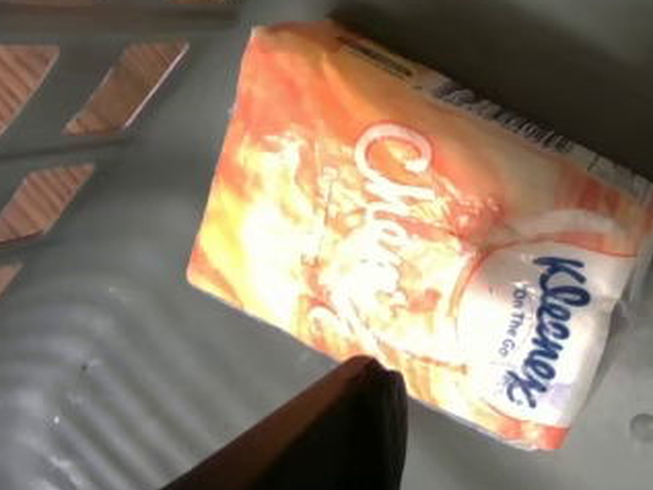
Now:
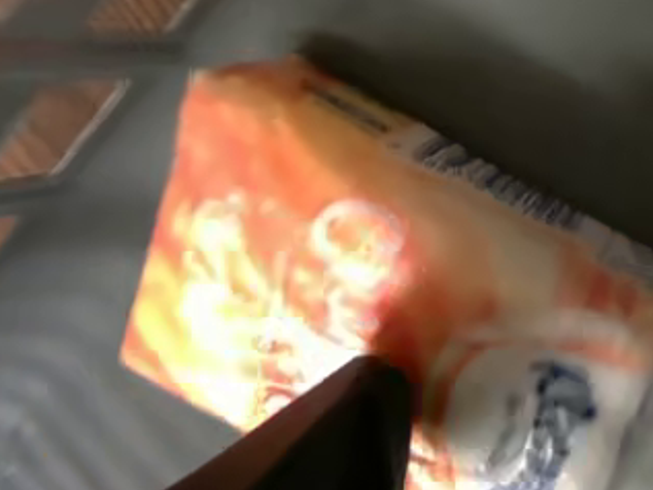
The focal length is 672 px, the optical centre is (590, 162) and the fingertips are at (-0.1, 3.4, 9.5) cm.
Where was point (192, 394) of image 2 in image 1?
[247, 304]
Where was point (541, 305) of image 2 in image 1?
[543, 208]
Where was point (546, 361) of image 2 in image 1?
[548, 254]
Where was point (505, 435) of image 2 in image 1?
[515, 322]
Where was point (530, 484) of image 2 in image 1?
[536, 365]
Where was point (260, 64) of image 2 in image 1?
[303, 23]
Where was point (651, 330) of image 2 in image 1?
[633, 225]
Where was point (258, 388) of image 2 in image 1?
[302, 296]
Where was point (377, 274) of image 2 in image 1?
[407, 189]
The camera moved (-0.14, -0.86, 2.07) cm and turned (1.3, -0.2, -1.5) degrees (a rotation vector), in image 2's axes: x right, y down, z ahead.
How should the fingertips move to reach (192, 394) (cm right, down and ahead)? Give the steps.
Same point in image 1: (247, 304)
Lens distortion: small
Corrected for the turn = (247, 304) rotated by (-1.3, 0.2, 1.5) degrees = (244, 311)
Shift in y = 311 − 394 = -83 px
Pixels from centre = 311 − 162 = 149 px
Depth = (focal length × move down − pixels from centre × move ahead) / shift = (672 × (-0.86) − 149 × 2.07) / (-83) = (-577.92 − 308.43) / (-83) = -886.35 / (-83) = 10.7 cm
Right of the camera = (x − centre x) × depth / focal length = (192 − 590) × 10.7 / 672 = -6.3 cm
Down from the camera = (y − centre y) × depth / focal length = (394 − 162) × 10.7 / 672 = 3.7 cm
From the fingertips = (right, down, depth) − fingertips = (-6.3, 3.7, 10.7) − (-0.1, 3.4, 9.5) = (-6.2, 0.3, 1.2) cm
If I closed now, would that point be between the fingertips? no
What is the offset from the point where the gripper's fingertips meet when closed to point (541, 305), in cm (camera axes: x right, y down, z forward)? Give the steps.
Same point in image 1: (543, 208)
Lens distortion: small
Corrected for the turn = (543, 208) rotated by (-1.3, 0.2, 1.5) degrees = (544, 222)
Shift in y = 222 − 305 = -83 px
Pixels from centre = 222 − 162 = 60 px
Depth = (focal length × move down − pixels from centre × move ahead) / shift = (672 × (-0.86) − 60 × 2.07) / (-83) = (-577.92 − 124.2) / (-83) = -702.12 / (-83) = 8.5 cm
Right of the camera = (x − centre x) × depth / focal length = (541 − 590) × 8.5 / 672 = -0.6 cm
Down from the camera = (y − centre y) × depth / focal length = (305 − 162) × 8.5 / 672 = 1.8 cm
From the fingertips = (right, down, depth) − fingertips = (-0.6, 1.8, 8.5) − (-0.1, 3.4, 9.5) = (-0.5, -1.6, -1.0) cm
If I closed now, would that point be between the fingertips? no
